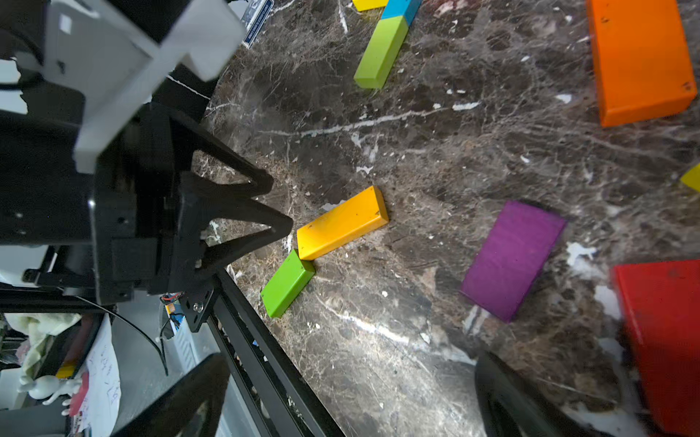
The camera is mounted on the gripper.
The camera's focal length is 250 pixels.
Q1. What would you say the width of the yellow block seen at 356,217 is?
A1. 1.2in.

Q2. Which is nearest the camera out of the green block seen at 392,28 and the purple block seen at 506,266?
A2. The purple block.

